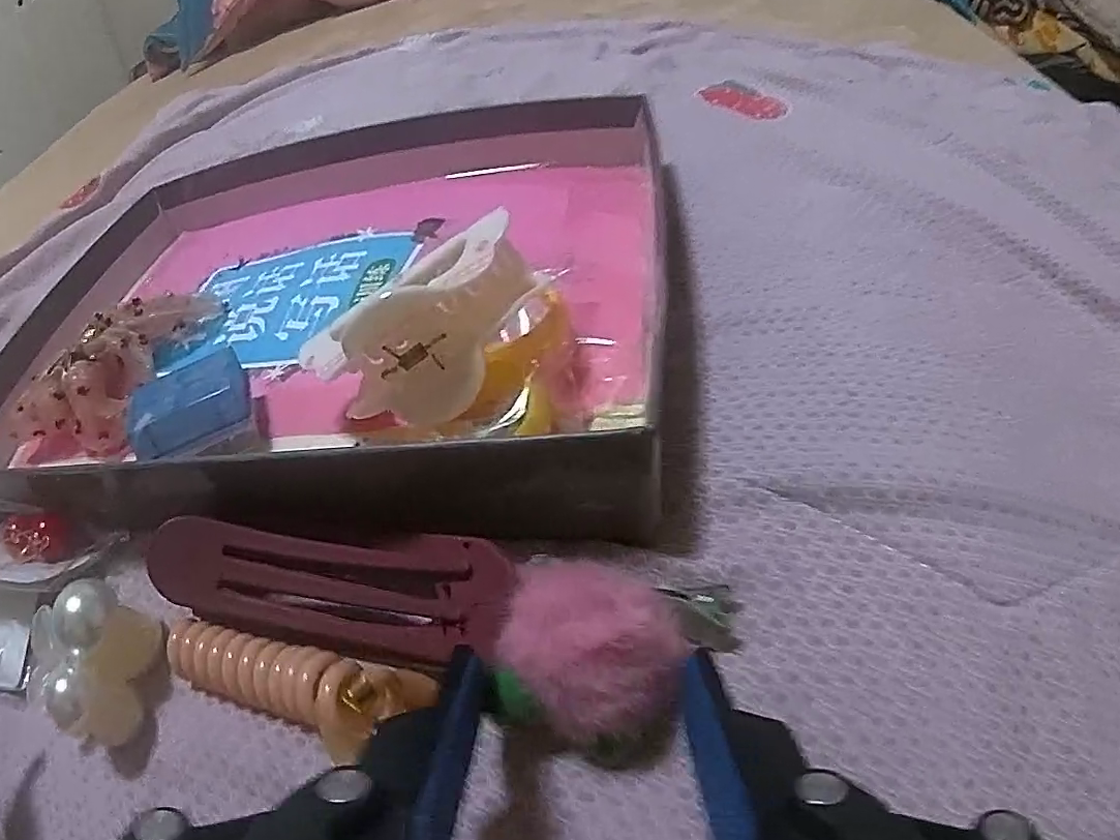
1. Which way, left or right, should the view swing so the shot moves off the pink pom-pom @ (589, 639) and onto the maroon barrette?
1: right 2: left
2
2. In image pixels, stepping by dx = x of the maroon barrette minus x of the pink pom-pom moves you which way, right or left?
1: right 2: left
2
